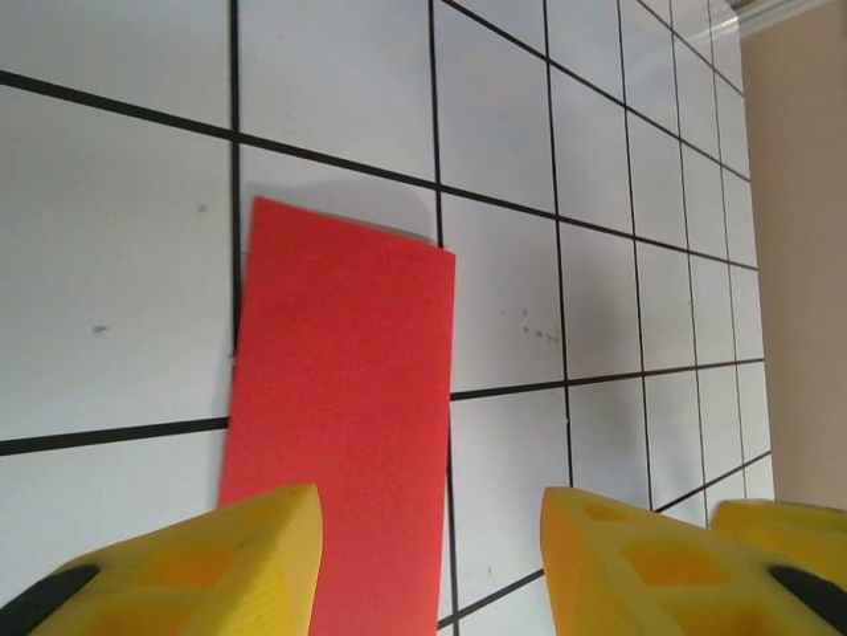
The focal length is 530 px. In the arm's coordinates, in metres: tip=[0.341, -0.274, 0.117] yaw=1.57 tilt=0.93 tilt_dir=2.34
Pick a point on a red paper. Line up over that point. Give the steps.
Red paper: pixel (342, 394)
Where the gripper would land: (202, 457)
Offset right in the image ≈ 0.053 m
Offset up in the image ≈ 0.020 m
Image right, in the arm's axes = (cos(yaw), sin(yaw)) = (cos(1.57), sin(1.57)) = (0.001, 1.000)
Image up, in the arm's axes = (-sin(yaw), cos(yaw)) = (-1.000, 0.001)
Move = offset right * image right + offset up * image up = 0.053 * (0.001, 1.000) + 0.020 * (-1.000, 0.001) = (-0.020, 0.053) m
Goal = tip + move = (0.341, -0.274) + (-0.020, 0.053) = (0.321, -0.221) m
Length of the move = sqrt((-0.020)^2 + 0.053^2) = 0.057 m
Lined up before the move (within 0.02 m)? 0.057 >= 0.02, so no
